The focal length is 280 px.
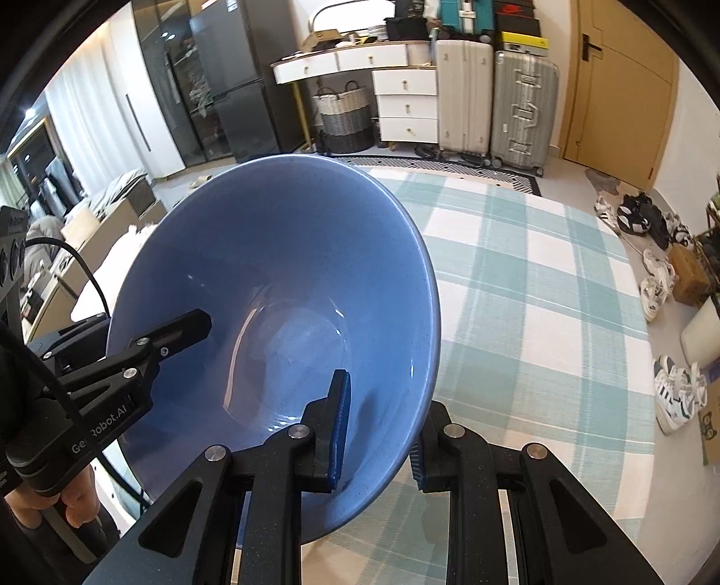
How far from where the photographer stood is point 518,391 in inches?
9.78

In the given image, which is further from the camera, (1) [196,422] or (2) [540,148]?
(2) [540,148]

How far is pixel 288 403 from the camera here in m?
0.163

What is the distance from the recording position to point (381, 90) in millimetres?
1281

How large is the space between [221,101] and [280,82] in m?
0.580

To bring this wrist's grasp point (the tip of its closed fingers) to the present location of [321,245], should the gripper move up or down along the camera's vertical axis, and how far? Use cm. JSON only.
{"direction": "up", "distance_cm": 7.4}

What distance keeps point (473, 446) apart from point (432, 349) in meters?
0.031

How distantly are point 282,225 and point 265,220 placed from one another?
0.012 meters

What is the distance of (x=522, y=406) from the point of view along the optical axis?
239 mm

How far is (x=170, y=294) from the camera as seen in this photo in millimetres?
144

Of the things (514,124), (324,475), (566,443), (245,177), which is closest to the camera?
(324,475)

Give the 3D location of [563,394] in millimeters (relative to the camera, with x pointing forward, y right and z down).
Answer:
(236, 203, 89)

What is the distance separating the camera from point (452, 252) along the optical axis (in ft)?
1.210

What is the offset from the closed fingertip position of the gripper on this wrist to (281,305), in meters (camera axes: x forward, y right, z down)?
(0.052, -0.064, -0.041)

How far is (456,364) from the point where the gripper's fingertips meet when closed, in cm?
17.0

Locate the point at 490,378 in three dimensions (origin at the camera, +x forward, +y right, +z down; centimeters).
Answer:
(26.2, 12.0, 6.8)

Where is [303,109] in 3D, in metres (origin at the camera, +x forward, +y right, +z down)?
(1.668, -0.543, -1.569)

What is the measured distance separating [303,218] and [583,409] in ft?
1.046

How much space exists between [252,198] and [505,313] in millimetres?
288

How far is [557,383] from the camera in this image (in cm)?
24.5

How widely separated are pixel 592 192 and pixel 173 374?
6.937 feet

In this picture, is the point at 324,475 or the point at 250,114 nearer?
the point at 324,475

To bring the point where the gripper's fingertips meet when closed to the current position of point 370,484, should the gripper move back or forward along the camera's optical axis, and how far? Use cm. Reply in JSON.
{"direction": "back", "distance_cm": 6.3}

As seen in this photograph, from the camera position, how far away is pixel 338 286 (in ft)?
0.524

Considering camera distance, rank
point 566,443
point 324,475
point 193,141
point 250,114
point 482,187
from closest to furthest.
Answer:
1. point 324,475
2. point 566,443
3. point 482,187
4. point 250,114
5. point 193,141

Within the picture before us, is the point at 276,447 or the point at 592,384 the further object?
the point at 592,384

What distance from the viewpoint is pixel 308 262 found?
6.42 inches
